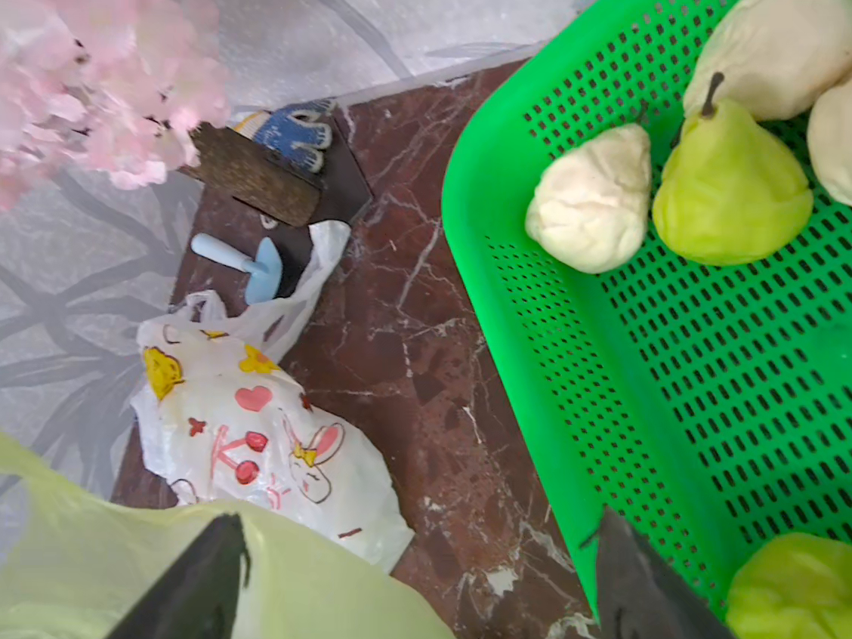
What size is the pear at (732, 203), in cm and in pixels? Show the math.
True span ~ 7.0 cm
Endpoints: (679, 143), (775, 251)
Apparent span = sqrt((775 - 679)**2 + (251 - 143)**2) = 144 px
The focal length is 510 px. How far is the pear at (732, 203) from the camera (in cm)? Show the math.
Depth = focal length * true span / apparent span = 510 * 7.0 / 144 = 24.8 cm
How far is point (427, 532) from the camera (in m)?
0.365
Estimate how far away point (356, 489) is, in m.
0.377
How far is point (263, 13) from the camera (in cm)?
51.6
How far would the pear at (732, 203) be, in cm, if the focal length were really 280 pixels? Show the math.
Depth = focal length * true span / apparent span = 280 * 7.0 / 144 = 13.6 cm
